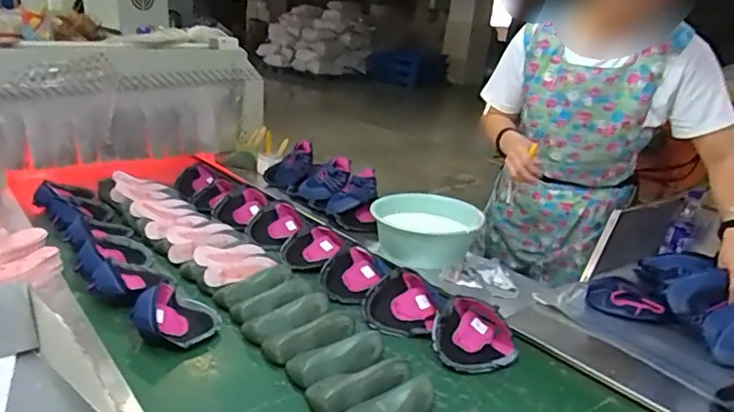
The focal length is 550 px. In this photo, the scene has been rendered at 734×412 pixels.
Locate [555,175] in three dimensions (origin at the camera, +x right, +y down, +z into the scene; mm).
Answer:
(490, -77, 1517)

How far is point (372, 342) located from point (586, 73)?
0.799m

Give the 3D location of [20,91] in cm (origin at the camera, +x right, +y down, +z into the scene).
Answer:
(-122.0, -40.4, 185.1)

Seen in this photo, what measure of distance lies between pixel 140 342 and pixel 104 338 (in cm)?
7.6

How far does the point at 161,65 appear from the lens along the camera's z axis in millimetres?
2169

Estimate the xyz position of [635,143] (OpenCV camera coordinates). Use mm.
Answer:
(644, -149, 1422)

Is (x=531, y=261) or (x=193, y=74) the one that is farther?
(x=193, y=74)

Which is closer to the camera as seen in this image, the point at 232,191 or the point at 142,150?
the point at 232,191

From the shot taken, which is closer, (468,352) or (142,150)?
(468,352)

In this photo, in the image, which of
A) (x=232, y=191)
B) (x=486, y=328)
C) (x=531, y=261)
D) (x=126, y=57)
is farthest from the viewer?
(x=126, y=57)

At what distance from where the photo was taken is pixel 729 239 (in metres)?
1.221

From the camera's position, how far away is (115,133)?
83.69 inches

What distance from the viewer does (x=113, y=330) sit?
112.3cm

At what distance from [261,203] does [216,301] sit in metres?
0.568

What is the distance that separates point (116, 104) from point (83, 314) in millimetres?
1206

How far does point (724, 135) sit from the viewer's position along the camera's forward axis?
1316 millimetres

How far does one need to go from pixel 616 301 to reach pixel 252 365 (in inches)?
33.87

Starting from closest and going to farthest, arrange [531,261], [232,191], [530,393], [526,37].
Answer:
[530,393] < [526,37] < [531,261] < [232,191]

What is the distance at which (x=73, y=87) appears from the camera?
1975 millimetres

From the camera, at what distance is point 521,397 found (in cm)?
107.7

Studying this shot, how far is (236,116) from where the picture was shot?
2.440 metres

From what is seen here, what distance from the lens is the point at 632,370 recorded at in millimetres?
1176

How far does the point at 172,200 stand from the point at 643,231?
1402mm
